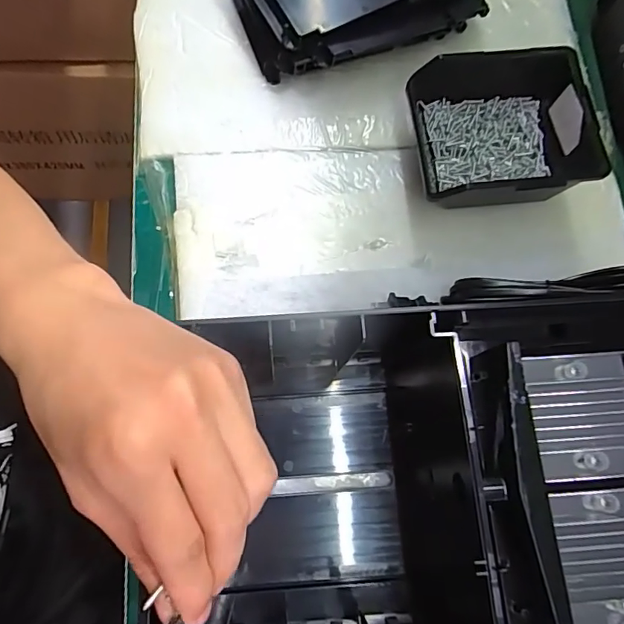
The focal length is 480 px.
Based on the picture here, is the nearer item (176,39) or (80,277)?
(80,277)

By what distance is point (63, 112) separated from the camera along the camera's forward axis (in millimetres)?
883

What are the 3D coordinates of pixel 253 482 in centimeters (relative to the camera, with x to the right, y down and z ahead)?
(-2.1, 6.0, 16.7)

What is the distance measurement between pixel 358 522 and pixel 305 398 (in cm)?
9.6

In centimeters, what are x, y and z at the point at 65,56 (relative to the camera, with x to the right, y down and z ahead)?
(-40.9, -42.3, 77.0)

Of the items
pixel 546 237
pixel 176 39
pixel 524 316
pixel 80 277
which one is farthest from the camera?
pixel 176 39

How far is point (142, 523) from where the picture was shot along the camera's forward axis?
0.146 m

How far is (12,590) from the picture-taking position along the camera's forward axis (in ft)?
1.057

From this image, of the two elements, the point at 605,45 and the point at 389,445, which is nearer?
the point at 389,445

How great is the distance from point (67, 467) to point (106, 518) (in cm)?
2.3

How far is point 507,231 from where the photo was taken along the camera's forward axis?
413 millimetres

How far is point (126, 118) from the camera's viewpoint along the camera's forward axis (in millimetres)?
894

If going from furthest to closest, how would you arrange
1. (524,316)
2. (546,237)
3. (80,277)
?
(546,237)
(524,316)
(80,277)

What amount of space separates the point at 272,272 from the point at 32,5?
24.28 inches

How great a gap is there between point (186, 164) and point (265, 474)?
32.5 cm

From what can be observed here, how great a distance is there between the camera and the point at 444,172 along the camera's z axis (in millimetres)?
420

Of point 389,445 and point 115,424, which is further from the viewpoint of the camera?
point 389,445

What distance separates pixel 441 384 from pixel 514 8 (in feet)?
1.320

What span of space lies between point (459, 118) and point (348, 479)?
318 mm

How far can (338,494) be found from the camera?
1.151 ft

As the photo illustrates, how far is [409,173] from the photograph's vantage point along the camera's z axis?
1.428 ft

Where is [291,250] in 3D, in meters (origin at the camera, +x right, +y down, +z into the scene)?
(-0.018, -0.052, 0.402)

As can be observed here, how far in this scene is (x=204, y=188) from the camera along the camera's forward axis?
1.351ft
